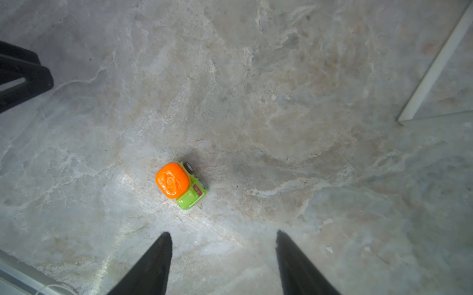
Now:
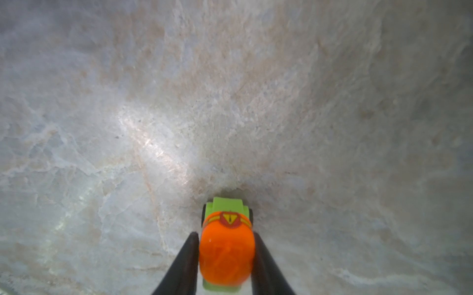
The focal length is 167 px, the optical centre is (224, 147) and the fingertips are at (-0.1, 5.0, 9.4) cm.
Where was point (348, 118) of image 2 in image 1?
[216, 103]
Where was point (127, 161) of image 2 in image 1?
[113, 161]
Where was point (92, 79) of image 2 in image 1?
[89, 125]
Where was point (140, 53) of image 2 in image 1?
[111, 106]
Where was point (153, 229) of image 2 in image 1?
[135, 200]
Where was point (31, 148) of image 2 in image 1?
[62, 171]
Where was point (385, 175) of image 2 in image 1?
[247, 125]
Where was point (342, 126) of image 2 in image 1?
[214, 108]
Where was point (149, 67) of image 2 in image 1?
[116, 110]
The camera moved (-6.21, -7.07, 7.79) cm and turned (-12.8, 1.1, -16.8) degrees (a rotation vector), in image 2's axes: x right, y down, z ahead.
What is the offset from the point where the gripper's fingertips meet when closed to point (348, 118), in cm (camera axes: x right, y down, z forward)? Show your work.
Match in image 1: (216, 103)
Lens distortion: small
Corrected for the turn = (216, 103) rotated by (12.8, -1.1, 16.8) degrees = (232, 59)
Disparity in x = 232 - 348 = -116 px
Pixels from centre = 232 - 224 = 8 px
Depth = (focal length * move right - pixels from centre * move ahead) / disparity = (167 * (-6.21) - 8 * 7.79) / (-116) = (-1037.07 - 62.32) / (-116) = -1099.39 / (-116) = 9.5 cm
Right of the camera = (x - centre x) * depth / focal length = (348 - 224) * 9.5 / 167 = 7.1 cm
Down from the camera = (y - centre y) * depth / focal length = (118 - 147) * 9.5 / 167 = -1.6 cm
Offset = (right, down, depth) - fingertips = (7.1, -1.6, 9.5) - (-0.1, 5.0, 9.4) = (7.2, -6.6, 0.1) cm
Would closing now pinch that exact spot? no
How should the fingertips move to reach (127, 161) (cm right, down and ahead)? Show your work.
Match in image 1: (113, 161)
Lens distortion: small
Corrected for the turn = (113, 161) rotated by (12.8, -1.1, 16.8) degrees = (111, 89)
Disparity in y = 89 - 161 = -72 px
Pixels from centre = 89 - 147 = -58 px
Depth = (focal length * move down - pixels from centre * move ahead) / disparity = (167 * (-7.07) - (-58) * 7.79) / (-72) = (-1180.69 - (-451.82)) / (-72) = -728.87 / (-72) = 10.1 cm
Right of the camera = (x - centre x) * depth / focal length = (127 - 224) * 10.1 / 167 = -5.9 cm
Down from the camera = (y - centre y) * depth / focal length = (161 - 147) * 10.1 / 167 = 0.8 cm
Offset = (right, down, depth) - fingertips = (-5.9, 0.8, 10.1) - (-0.1, 5.0, 9.4) = (-5.8, -4.2, 0.7) cm
Would closing now pinch that exact spot? no
